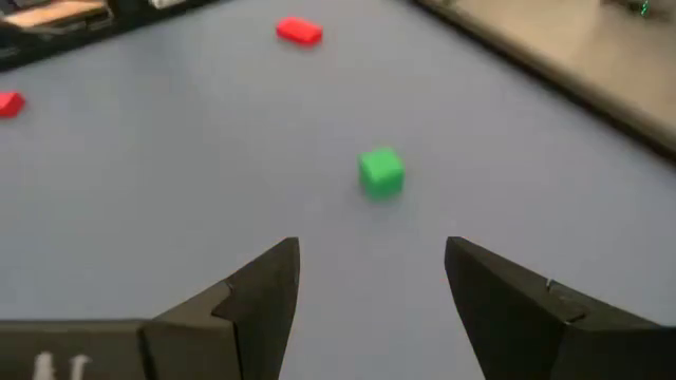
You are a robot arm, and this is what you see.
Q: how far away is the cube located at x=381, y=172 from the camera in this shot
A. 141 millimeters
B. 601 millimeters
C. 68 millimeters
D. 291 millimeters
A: D
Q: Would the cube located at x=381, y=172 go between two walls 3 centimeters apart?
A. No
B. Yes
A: A
